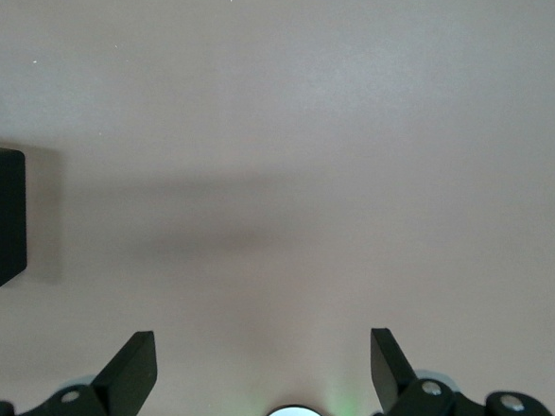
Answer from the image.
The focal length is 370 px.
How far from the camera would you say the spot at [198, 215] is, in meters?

0.638 m

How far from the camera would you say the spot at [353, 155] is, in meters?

0.598 m

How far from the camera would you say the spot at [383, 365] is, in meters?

0.128 m

